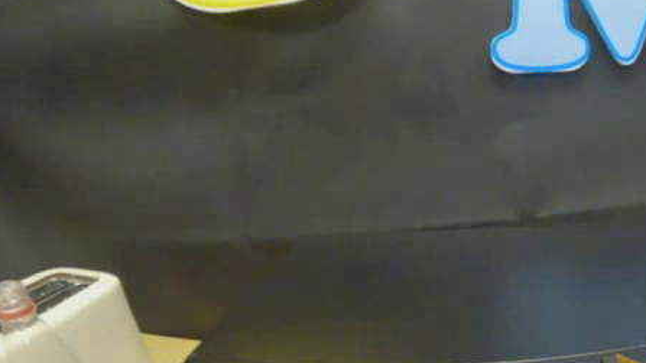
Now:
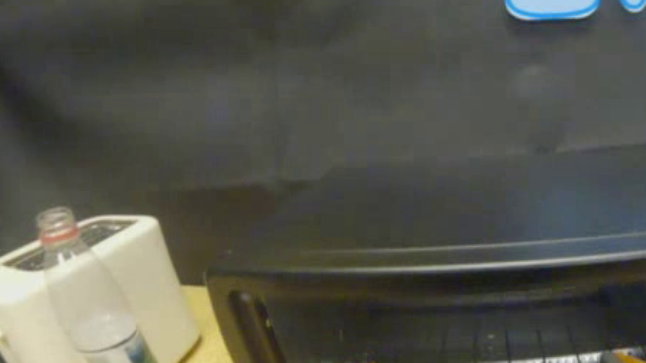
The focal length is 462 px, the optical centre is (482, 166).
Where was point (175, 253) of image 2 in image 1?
[138, 311]
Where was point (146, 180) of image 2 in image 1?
[110, 229]
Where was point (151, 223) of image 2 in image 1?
[112, 282]
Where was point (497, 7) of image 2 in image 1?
[483, 59]
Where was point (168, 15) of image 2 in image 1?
[134, 51]
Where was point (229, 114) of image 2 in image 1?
[195, 163]
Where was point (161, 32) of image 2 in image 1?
[126, 69]
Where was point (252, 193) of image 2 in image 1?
[219, 247]
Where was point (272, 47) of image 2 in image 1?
[241, 92]
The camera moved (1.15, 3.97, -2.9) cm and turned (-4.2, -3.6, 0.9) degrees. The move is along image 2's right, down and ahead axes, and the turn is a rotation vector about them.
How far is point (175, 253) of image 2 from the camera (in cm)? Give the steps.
Same point in image 1: (138, 311)
Lens distortion: too large to triangulate
Estimated depth ≈ 55.1 cm
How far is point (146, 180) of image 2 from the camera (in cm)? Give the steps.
Same point in image 1: (110, 229)
Lens distortion: too large to triangulate
Estimated depth ≈ 52.0 cm
